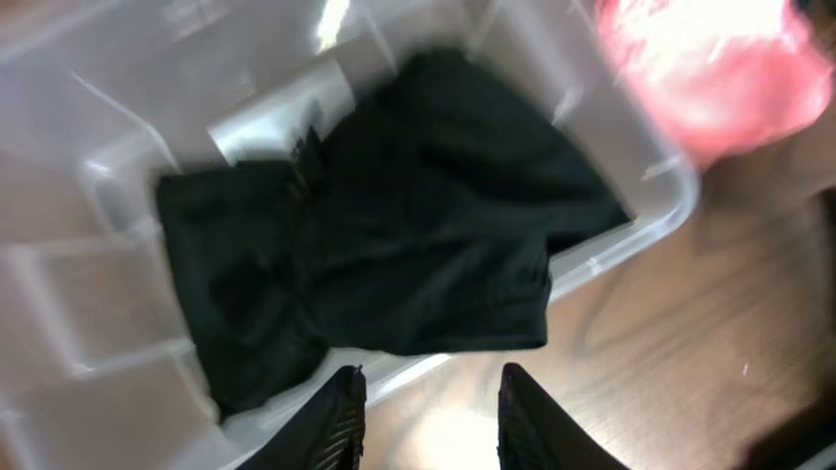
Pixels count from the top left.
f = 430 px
Operator: The black garment at [363, 247] is where the pink garment at [721, 63] has to end up. Which way does it move, left or right?
Robot: left
Operator: Would you say the claw sits to the left of the container at [152, 85]?
Robot: nope
Operator: Hey, if I nudge the gripper 45 cm forward, are the fingertips going to end up past the pink garment at [721, 63]?
Robot: yep
